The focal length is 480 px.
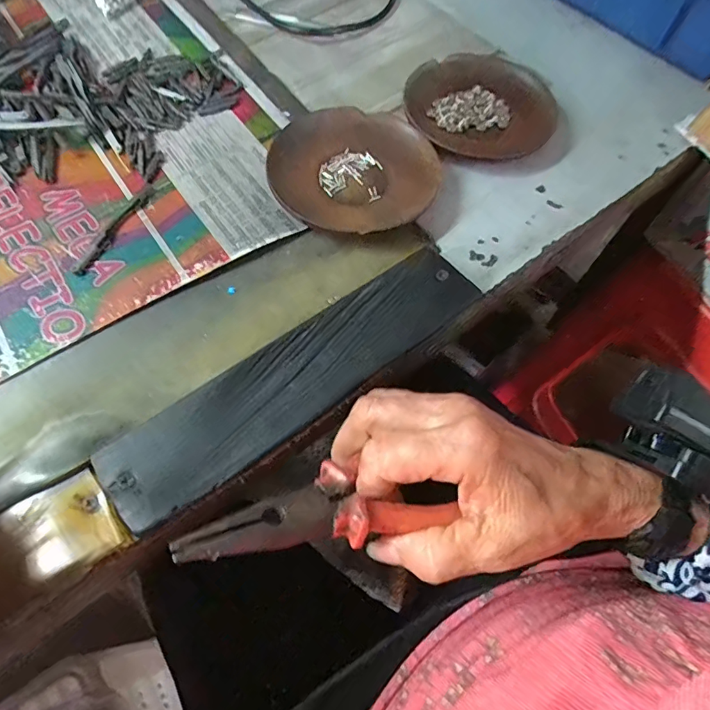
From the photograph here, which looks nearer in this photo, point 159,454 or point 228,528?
point 228,528

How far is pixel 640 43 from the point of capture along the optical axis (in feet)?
1.42

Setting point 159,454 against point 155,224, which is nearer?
point 159,454

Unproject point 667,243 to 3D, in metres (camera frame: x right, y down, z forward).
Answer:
(0.322, -0.115, 0.499)

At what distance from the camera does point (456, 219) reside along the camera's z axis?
330mm

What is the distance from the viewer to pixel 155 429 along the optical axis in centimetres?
24.7

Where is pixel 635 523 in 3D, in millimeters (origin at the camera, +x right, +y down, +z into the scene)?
(129, 77, 222)

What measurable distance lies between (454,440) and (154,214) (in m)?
0.25

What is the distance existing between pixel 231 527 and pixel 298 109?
12.55 inches

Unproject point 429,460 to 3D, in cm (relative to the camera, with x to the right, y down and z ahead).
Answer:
(3.0, 4.3, 19.8)

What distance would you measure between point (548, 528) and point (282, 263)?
8.24 inches

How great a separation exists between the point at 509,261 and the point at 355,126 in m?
0.15

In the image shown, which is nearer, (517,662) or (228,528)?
(228,528)

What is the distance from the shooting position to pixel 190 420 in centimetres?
25.0

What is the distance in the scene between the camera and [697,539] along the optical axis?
0.757ft

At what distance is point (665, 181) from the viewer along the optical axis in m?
0.43

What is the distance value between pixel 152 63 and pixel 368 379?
32.6cm

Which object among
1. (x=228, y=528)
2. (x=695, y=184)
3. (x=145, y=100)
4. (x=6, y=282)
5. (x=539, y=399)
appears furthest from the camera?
(x=539, y=399)

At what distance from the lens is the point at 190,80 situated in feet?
1.24

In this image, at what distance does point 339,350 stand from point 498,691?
187mm

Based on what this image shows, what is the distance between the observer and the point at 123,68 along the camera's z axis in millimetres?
386

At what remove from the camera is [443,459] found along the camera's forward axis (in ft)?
0.65

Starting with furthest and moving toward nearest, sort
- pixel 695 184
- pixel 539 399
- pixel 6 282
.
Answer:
pixel 539 399 → pixel 695 184 → pixel 6 282
